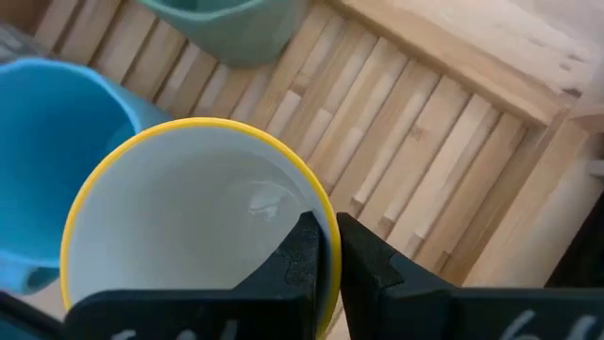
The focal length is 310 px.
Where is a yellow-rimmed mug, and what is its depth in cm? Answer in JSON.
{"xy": [192, 201], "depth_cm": 13.0}
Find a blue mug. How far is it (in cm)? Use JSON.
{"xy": [70, 113], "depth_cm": 17.2}
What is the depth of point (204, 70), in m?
0.224
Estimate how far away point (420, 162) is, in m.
0.229
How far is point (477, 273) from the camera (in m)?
0.209
